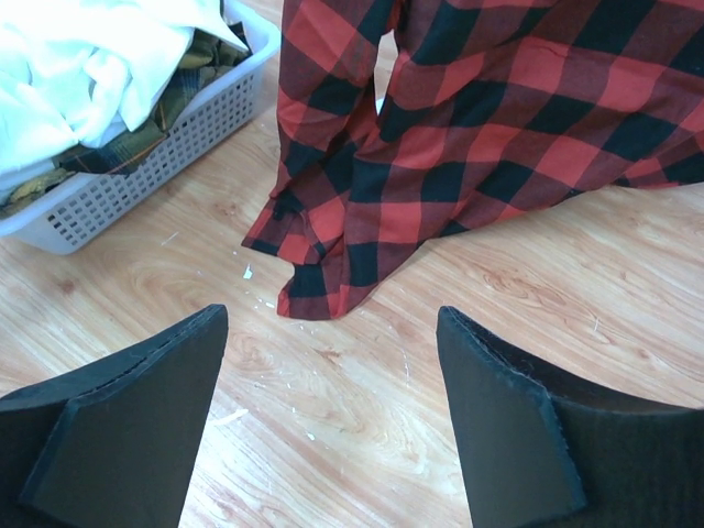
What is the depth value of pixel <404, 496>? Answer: 13.1in
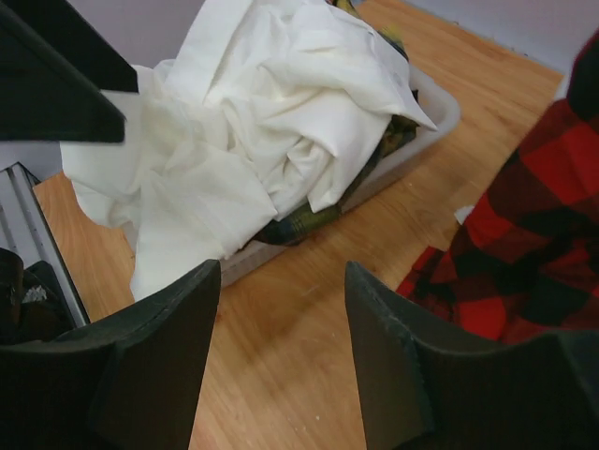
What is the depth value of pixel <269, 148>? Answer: 11.1in
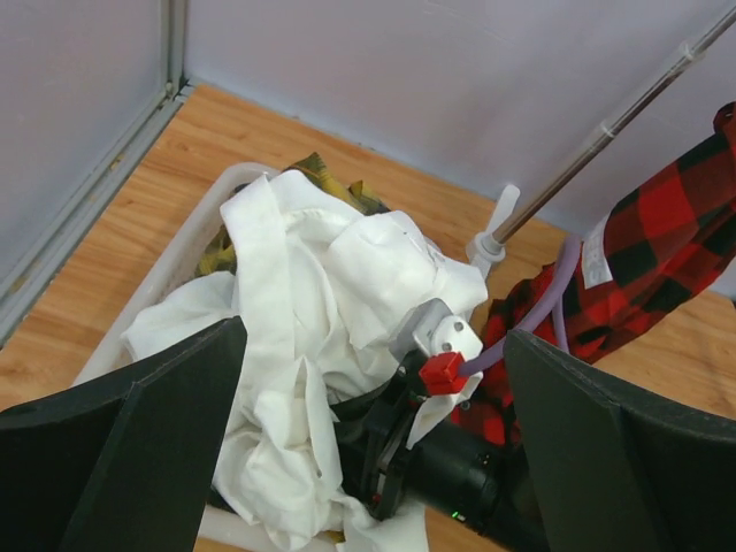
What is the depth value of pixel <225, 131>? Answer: 26.0in
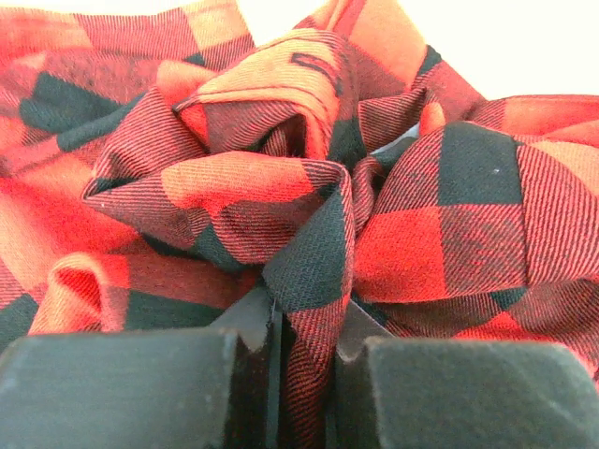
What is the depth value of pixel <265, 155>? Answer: 3.8in
